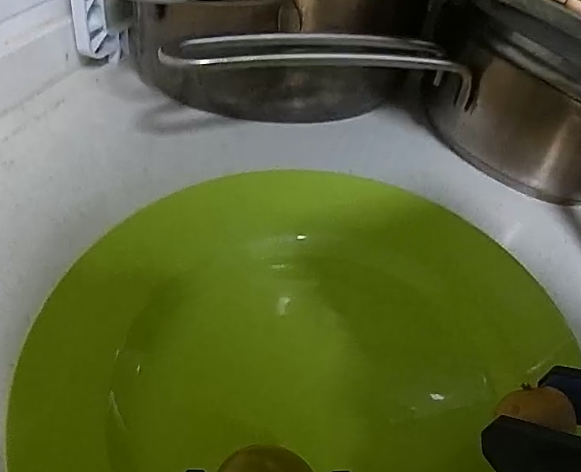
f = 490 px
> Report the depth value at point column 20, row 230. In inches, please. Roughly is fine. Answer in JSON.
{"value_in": 9}
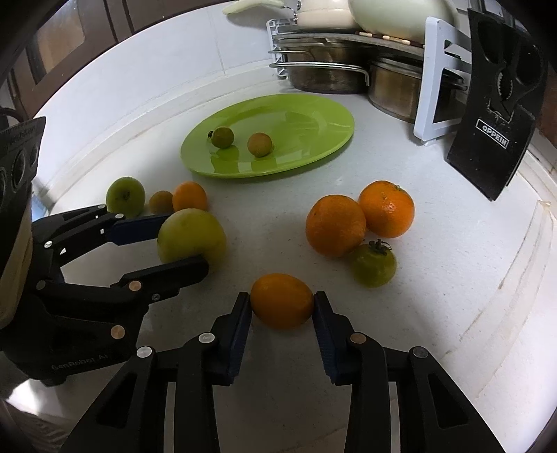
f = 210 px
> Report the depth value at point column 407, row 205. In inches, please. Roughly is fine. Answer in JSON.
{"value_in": 5}
